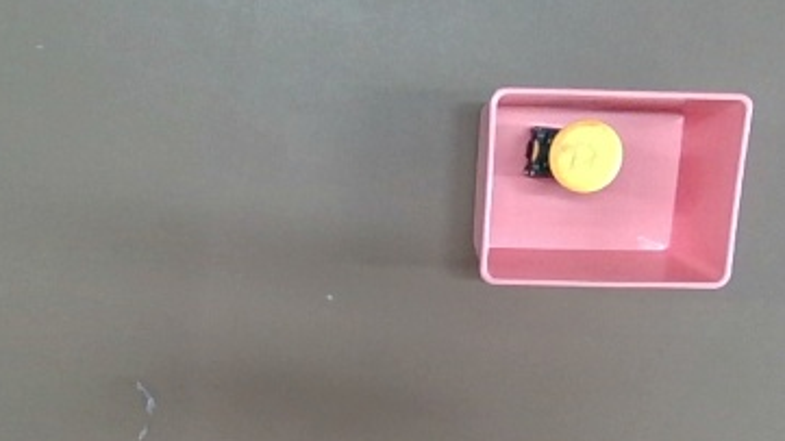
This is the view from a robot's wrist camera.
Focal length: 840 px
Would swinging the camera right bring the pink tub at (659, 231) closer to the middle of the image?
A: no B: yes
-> B: yes
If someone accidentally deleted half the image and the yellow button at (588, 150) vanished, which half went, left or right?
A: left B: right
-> B: right
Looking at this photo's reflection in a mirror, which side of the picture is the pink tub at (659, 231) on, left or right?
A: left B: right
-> A: left
